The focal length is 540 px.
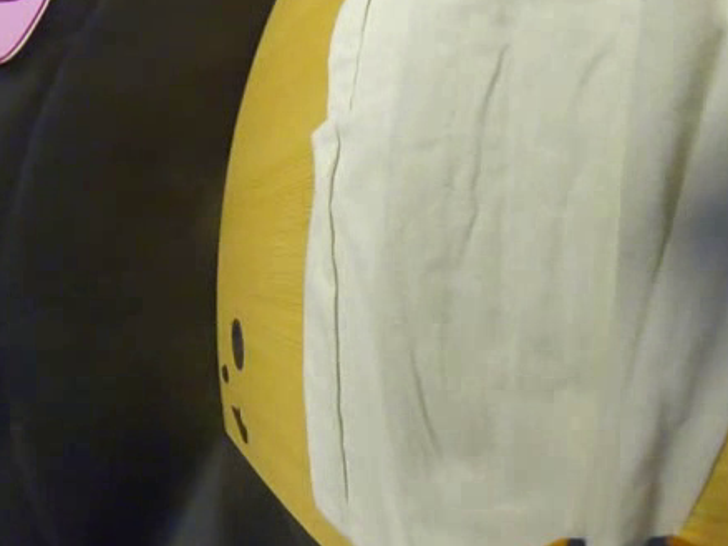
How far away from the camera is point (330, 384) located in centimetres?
31.8

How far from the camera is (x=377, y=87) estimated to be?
10.68 inches

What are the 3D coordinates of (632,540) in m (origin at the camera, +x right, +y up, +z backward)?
(0.065, -0.082, -0.112)

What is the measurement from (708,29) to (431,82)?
130 mm

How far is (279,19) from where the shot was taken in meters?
0.639

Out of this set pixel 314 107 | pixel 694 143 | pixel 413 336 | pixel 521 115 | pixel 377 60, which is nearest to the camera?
pixel 694 143

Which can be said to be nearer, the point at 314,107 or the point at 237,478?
the point at 314,107

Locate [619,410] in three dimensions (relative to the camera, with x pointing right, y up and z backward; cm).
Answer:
(6.3, -4.0, -11.9)

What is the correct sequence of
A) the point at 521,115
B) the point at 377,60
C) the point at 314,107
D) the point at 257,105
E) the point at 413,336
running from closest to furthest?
the point at 521,115 < the point at 413,336 < the point at 377,60 < the point at 314,107 < the point at 257,105

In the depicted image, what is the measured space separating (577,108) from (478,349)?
0.321ft

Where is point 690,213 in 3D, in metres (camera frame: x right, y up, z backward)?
(0.073, 0.017, -0.104)

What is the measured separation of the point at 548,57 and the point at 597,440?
0.457 ft

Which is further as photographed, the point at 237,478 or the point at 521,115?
the point at 237,478

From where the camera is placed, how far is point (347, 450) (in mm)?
301

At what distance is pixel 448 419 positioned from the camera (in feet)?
0.652

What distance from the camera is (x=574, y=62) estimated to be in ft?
0.484

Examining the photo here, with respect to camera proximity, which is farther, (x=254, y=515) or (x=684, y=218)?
(x=254, y=515)

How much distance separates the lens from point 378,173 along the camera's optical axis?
256 millimetres

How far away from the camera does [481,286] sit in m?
0.180

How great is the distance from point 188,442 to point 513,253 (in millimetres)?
665

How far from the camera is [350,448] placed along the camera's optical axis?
296 millimetres

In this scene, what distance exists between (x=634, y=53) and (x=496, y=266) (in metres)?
0.088

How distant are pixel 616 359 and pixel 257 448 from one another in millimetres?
500
